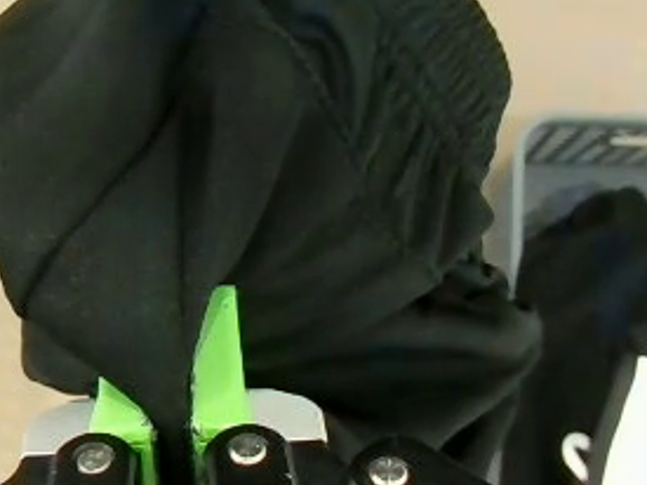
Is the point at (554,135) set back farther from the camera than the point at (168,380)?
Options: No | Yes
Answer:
Yes
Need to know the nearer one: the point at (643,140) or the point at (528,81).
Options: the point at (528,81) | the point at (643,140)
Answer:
the point at (643,140)
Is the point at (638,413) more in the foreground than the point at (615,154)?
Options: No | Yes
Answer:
Yes
